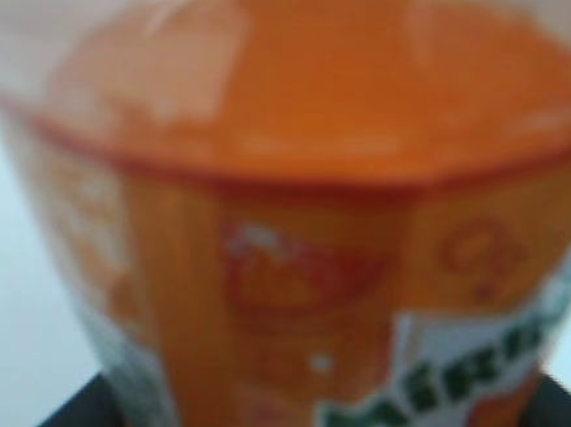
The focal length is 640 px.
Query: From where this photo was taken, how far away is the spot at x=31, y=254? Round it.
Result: 9 inches
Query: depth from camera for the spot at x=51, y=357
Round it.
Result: 8 inches
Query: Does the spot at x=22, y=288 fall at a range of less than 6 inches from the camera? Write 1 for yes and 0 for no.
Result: 0
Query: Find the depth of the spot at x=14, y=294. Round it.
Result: 8 inches
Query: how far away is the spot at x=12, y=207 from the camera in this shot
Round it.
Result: 9 inches
